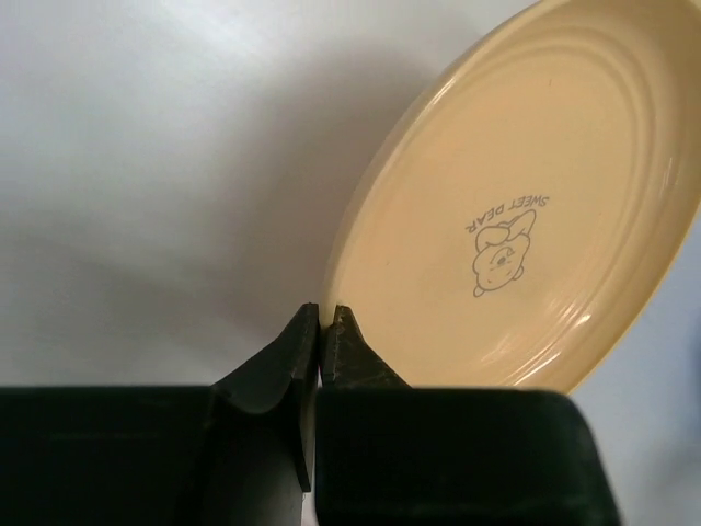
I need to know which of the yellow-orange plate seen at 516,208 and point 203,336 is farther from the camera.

point 203,336

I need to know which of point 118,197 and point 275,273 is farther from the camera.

point 275,273

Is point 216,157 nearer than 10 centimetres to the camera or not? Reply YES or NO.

NO

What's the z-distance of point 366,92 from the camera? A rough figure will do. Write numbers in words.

twenty-one centimetres

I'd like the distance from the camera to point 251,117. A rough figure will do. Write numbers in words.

nineteen centimetres

